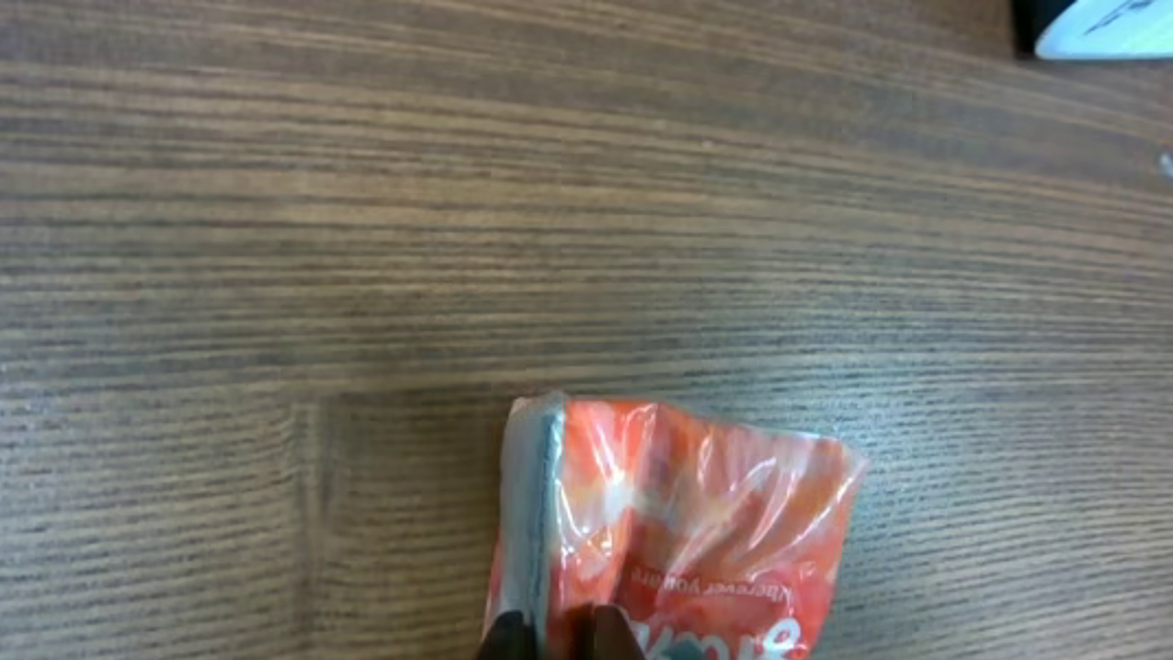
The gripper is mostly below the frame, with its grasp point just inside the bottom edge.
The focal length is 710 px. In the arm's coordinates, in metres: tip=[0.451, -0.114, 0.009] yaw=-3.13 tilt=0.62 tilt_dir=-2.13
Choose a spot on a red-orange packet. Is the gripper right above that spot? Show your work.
Red-orange packet: pixel (676, 511)
Spot straight below the gripper: (555, 647)
Error right in the picture ≈ 0.018 m
Error up in the picture ≈ 0.017 m
Picture right, in the arm's axes = (cos(yaw), sin(yaw)) = (cos(-3.13), sin(-3.13)) = (-1.000, -0.012)
Picture up, in the arm's axes = (-sin(yaw), cos(yaw)) = (0.012, -1.000)
Move = error right × picture right + error up × picture up = 0.018 × (-1.000, -0.012) + 0.017 × (0.012, -1.000) = (-0.018, -0.017) m
New position = tip + move = (0.451, -0.114) + (-0.018, -0.017) = (0.433, -0.131) m
Distance to move = √((-0.018)² + (-0.017)²) = 0.025 m
Lined up (within 0.02 m)? 0.025 ≥ 0.02, so no
